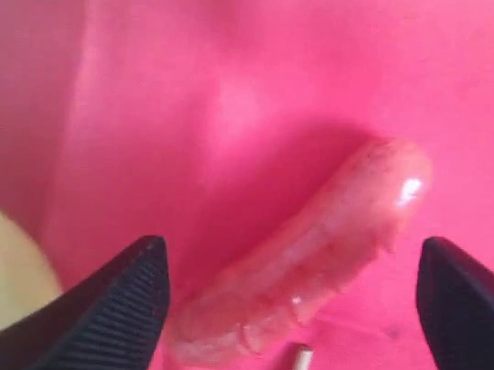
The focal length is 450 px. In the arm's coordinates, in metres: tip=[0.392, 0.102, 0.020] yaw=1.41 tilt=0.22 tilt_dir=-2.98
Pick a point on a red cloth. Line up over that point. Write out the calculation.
Red cloth: at (188, 83)
Going straight down, the gripper lands at: (298, 254)
Gap right in the picture ≈ -0.038 m
Gap up in the picture ≈ 0.048 m
Picture right, in the arm's axes = (cos(yaw), sin(yaw)) = (cos(1.41), sin(1.41)) = (0.160, 0.987)
Picture up, in the arm's axes = (-sin(yaw), cos(yaw)) = (-0.987, 0.160)
Move = gap right × picture right + gap up × picture up = -0.038 × (0.160, 0.987) + 0.048 × (-0.987, 0.160) = (-0.053, -0.030) m
Target = tip + move = (0.392, 0.102) + (-0.053, -0.030) = (0.339, 0.072) m
Length of the move = √((-0.053)² + (-0.030)²) = 0.061 m
Lined up already (within 0.02 m)? 0.061 ≥ 0.02, so no
